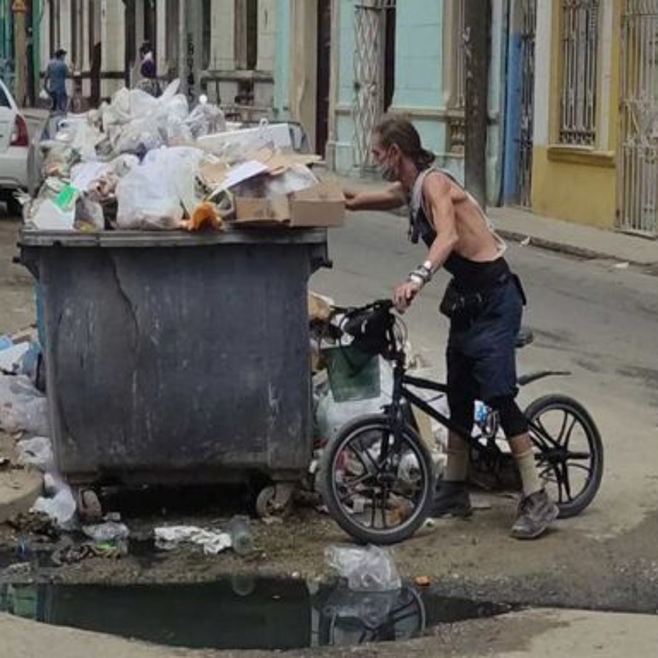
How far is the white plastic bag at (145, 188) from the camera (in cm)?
657.8
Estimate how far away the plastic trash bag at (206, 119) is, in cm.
745.3
